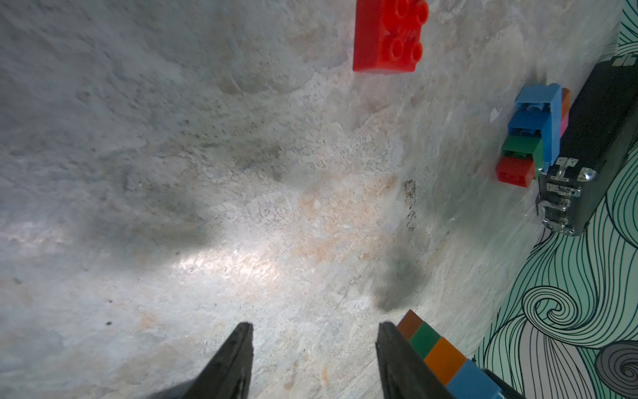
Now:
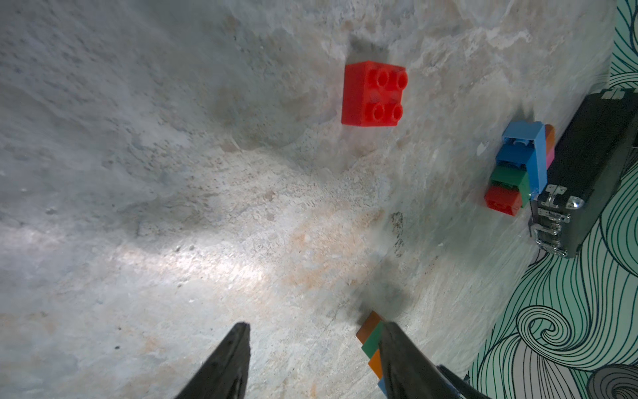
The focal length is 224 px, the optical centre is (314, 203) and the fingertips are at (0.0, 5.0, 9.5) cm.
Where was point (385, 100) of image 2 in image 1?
[404, 36]
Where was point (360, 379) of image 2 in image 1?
[371, 362]
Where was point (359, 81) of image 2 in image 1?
[374, 12]
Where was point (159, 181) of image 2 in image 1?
[148, 123]
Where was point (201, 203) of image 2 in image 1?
[198, 155]
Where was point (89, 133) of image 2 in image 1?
[57, 53]
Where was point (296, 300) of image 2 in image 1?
[306, 274]
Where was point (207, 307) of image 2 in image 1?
[209, 278]
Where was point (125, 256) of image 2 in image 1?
[112, 215]
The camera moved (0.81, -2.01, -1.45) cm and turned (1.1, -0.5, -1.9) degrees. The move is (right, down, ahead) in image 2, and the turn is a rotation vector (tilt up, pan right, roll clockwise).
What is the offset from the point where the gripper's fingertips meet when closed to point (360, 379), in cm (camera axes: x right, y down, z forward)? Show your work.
Same point in image 1: (371, 362)
Lens distortion: small
With the camera's turn undone = (371, 362) rotated by (-1.1, 0.5, 1.9) degrees = (368, 371)
Parallax in x = 368 − 360 = 8 px, too small to triangulate
Depth ≈ 28.0 cm
Right of the camera ≈ 5.7 cm
Down from the camera ≈ 20.6 cm
From the fingertips = (right, down, depth) − fingertips = (5.7, 20.6, 28.0) − (0.0, 5.0, 9.5) = (5.7, 15.6, 18.5) cm
Between the fingers? no
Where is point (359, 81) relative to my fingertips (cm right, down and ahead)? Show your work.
Same point in image 1: (374, 12)
Lens distortion: small
With the camera's turn undone = (374, 12) rotated by (-1.1, 0.5, 1.9) degrees = (381, 21)
Parallax in y = 21 − 81 = -60 px
Pixels from centre = 21 − 203 = -182 px
Depth = (focal length × move down − pixels from centre × move ahead) ÷ parallax = (224 × (-2.01) − (-182) × (-1.45)) ÷ (-60) = (-450.24 − 263.9) ÷ (-60) = -714.14 ÷ (-60) = 11.9 cm
Right of the camera ≈ 2.4 cm
Down from the camera ≈ -6.1 cm
From the fingertips = (right, down, depth) − fingertips = (2.4, -6.1, 11.9) − (0.0, 5.0, 9.5) = (2.4, -11.1, 2.4) cm
Between the fingers? no
